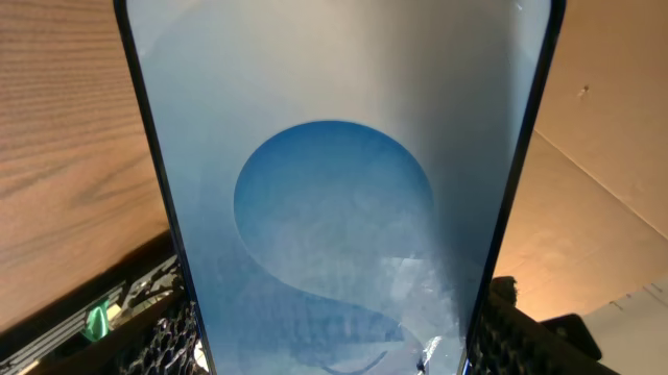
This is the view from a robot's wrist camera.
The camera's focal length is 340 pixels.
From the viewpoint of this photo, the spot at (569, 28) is 25.9 in away.
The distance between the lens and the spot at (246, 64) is 2.8 in.
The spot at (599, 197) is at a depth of 29.4 in.
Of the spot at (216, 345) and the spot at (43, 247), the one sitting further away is the spot at (43, 247).
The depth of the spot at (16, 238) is 8.7 in.
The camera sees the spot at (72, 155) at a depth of 8.2 in.
